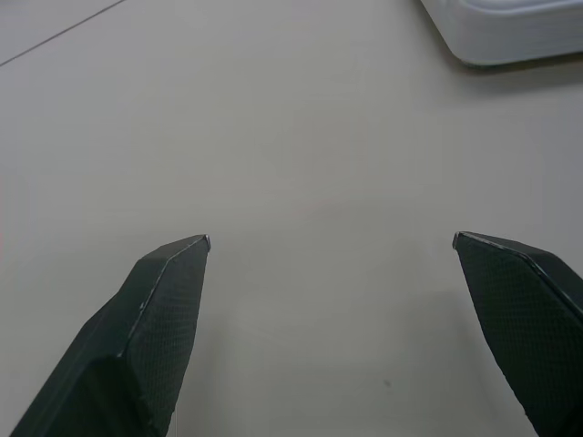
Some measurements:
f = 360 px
Give an estimate of the distance between point <557, 421> and point <546, 265>.
A. 2.9 cm
B. 11.2 cm
C. 5.7 cm
A

What distance separates point <335, 395> from the camera?
A. 9.7 cm
B. 6.4 cm
A

Let me know the depth of point <311, 220>.
A. 20.4 cm
B. 12.6 cm
C. 33.2 cm
B

From the camera's point of view, which is nearer: point <70, 37> or point <533, 299>?
A. point <70, 37>
B. point <533, 299>
B

How far would I have to move to get from point <70, 37> to point <533, 299> in a straight line?
A. 27.6 cm
B. 39.8 cm
C. 57.2 cm
D. 19.2 cm
A

I'd like the distance from the camera to point <557, 421>.
A. 14.5 cm
B. 6.6 cm
B

